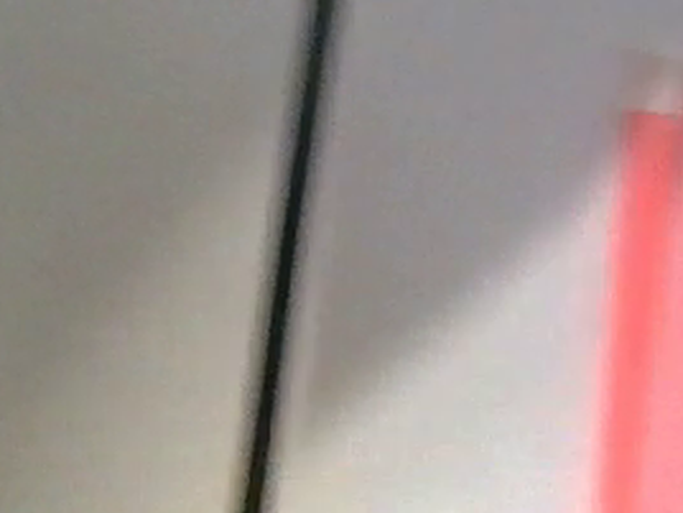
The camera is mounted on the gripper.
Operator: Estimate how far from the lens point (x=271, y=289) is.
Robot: around 0.10 m
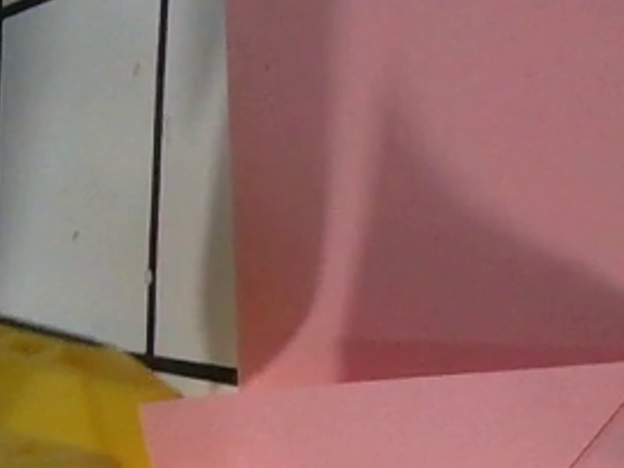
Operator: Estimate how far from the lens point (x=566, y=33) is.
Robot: around 0.14 m
